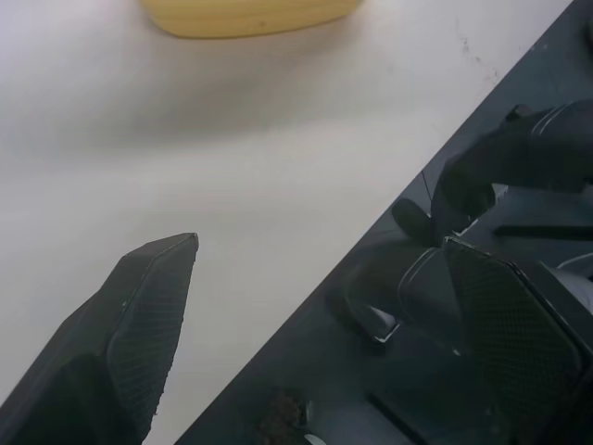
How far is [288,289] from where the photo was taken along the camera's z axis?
7.87 inches

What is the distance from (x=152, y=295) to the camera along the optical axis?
7.0 centimetres

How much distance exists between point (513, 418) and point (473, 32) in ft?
0.845

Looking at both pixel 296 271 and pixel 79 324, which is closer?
pixel 79 324

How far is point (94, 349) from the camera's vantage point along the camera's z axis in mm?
55

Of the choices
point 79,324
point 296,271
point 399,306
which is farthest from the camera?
point 399,306

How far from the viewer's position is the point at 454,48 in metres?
0.244

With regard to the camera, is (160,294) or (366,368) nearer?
(160,294)

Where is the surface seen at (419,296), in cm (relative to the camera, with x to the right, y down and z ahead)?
(13.3, 7.8, 39.6)

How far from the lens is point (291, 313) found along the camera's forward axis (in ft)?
0.645

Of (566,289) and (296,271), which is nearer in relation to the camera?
(566,289)

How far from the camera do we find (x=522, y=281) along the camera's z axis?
0.227ft

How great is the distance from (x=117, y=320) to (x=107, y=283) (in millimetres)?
11

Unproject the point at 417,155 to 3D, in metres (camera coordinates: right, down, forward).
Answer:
(0.074, -0.042, 0.225)

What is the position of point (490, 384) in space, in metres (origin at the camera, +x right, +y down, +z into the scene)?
(0.041, 0.034, 0.076)

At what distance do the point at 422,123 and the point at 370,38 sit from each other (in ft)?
0.226

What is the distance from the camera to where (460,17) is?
250mm

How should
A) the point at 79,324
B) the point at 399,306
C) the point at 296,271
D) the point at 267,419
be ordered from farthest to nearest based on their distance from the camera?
the point at 267,419 → the point at 399,306 → the point at 296,271 → the point at 79,324

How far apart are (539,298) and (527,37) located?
255mm

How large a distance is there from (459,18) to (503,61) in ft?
0.142

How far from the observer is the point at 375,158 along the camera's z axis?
8.79 inches

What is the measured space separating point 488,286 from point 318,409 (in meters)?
0.837

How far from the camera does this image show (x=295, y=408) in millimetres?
812
